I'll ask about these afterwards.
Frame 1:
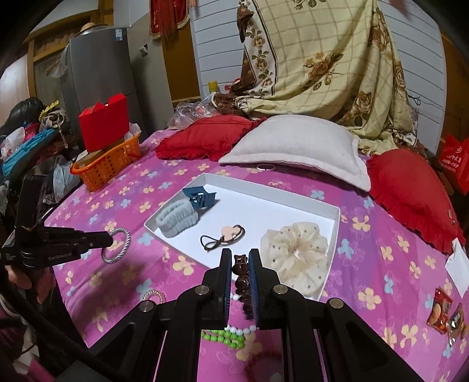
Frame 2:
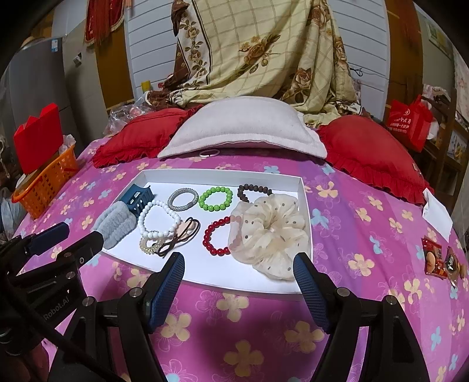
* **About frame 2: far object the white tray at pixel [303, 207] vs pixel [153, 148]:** pixel [153, 148]
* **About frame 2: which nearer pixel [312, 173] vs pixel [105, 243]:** pixel [105, 243]
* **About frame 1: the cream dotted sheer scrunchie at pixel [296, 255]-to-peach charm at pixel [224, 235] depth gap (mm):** 71
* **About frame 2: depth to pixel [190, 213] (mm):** 300
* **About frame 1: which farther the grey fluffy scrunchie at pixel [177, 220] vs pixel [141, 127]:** pixel [141, 127]
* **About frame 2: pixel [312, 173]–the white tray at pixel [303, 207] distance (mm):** 142
